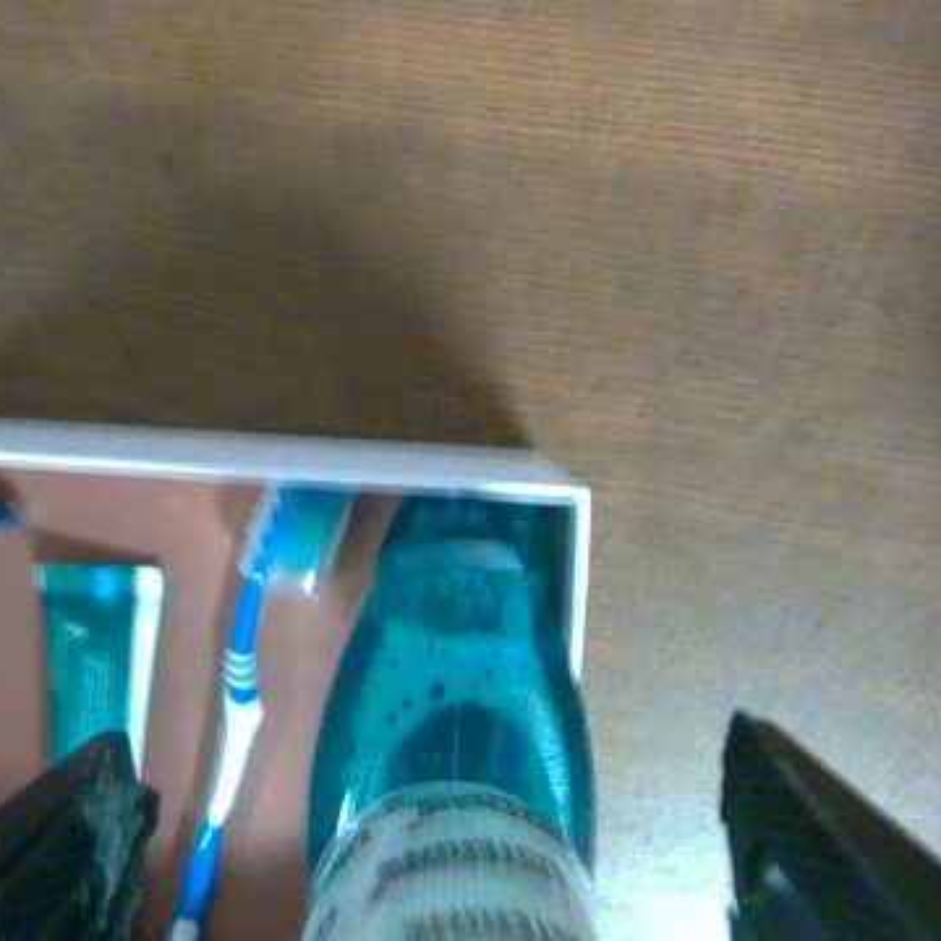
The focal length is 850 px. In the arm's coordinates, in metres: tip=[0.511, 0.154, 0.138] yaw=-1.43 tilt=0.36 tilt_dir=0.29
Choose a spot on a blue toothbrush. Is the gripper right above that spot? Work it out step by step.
Blue toothbrush: at (301, 518)
Spot straight below the gripper: (393, 779)
Error right in the image ≈ -0.034 m
Error up in the image ≈ 0.012 m
Image right, in the arm's axes = (cos(yaw), sin(yaw)) = (cos(-1.43), sin(-1.43)) = (0.140, -0.990)
Image up, in the arm's axes = (-sin(yaw), cos(yaw)) = (0.990, 0.140)
Move = error right × image right + error up × image up = -0.034 × (0.140, -0.990) + 0.012 × (0.990, 0.140) = (0.007, 0.035) m
Target = tip + move = (0.511, 0.154) + (0.007, 0.035) = (0.518, 0.189) m
Distance to move = √(0.007² + 0.035²) = 0.036 m
Lined up (within 0.02 m)? 0.036 ≥ 0.02, so no
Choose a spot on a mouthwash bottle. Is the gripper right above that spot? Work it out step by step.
Mouthwash bottle: at (450, 785)
Spot straight below the gripper: (393, 779)
Error right in the image ≈ 0.006 m
Error up in the image ≈ 0.002 m
Image right, in the arm's axes = (cos(yaw), sin(yaw)) = (cos(-1.43), sin(-1.43)) = (0.140, -0.990)
Image up, in the arm's axes = (-sin(yaw), cos(yaw)) = (0.990, 0.140)
Move = error right × image right + error up × image up = 0.006 × (0.140, -0.990) + 0.002 × (0.990, 0.140) = (0.003, -0.006) m
Target = tip + move = (0.511, 0.154) + (0.003, -0.006) = (0.514, 0.148) m
Distance to move = √(0.003² + (-0.006)²) = 0.007 m
Lined up (within 0.02 m)? 0.007 < 0.02, so yes
